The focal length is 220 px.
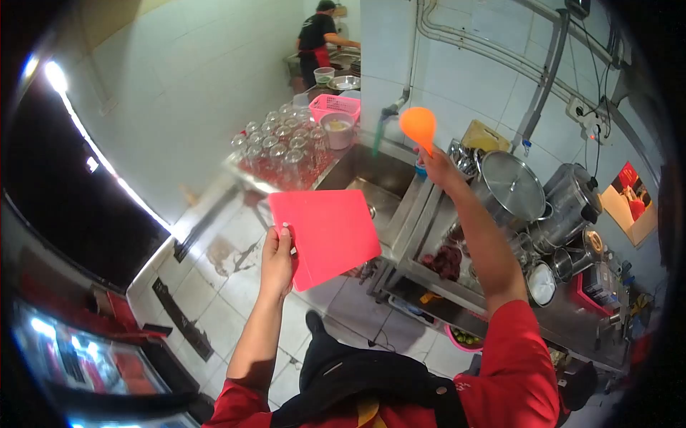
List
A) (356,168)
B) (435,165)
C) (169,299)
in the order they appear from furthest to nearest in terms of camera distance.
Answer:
1. (169,299)
2. (356,168)
3. (435,165)

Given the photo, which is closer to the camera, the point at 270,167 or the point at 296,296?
the point at 270,167

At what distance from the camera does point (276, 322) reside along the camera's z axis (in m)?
0.368

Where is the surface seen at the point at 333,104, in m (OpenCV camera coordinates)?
(-0.058, -0.673, 1.237)

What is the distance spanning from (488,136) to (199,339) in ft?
7.484

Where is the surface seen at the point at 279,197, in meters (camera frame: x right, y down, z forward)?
(-0.128, -0.033, 0.431)

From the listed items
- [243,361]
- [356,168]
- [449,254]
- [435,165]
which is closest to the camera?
[243,361]

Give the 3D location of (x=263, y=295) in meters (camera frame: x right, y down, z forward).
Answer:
(-0.141, 0.146, 0.356)

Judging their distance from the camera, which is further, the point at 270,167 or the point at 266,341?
the point at 270,167

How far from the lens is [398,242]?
79.4 cm

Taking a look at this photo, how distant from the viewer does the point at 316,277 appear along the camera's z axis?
44.4cm

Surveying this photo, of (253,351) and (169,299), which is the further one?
(169,299)

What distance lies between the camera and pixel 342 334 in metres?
1.326

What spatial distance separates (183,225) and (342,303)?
5.830 ft

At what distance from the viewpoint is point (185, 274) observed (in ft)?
5.189

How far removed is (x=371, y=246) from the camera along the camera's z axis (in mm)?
614

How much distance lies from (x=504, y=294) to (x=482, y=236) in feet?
0.399

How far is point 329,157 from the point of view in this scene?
1.053 meters

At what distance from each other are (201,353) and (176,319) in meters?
0.401

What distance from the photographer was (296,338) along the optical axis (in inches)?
51.32

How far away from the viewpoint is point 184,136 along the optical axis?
1568 mm

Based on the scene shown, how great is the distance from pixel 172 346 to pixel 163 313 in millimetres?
350

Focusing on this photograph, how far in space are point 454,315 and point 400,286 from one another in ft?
1.314
